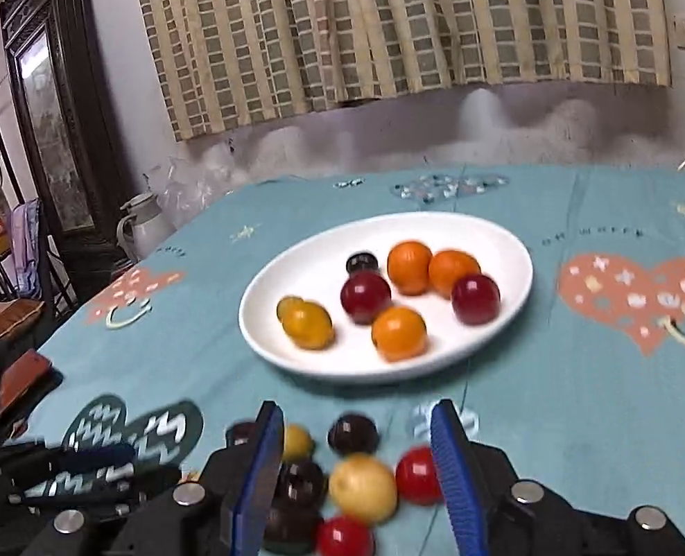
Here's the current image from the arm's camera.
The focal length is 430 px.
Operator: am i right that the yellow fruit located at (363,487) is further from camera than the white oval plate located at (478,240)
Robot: No.
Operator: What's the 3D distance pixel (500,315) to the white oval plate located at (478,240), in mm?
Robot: About 120 mm apart.
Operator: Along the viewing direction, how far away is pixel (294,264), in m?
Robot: It's 0.450 m away.
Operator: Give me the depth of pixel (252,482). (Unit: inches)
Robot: 3.2 in, roughly.
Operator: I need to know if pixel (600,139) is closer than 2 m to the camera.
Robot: Yes.
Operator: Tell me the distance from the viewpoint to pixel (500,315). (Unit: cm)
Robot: The depth is 30.7 cm.
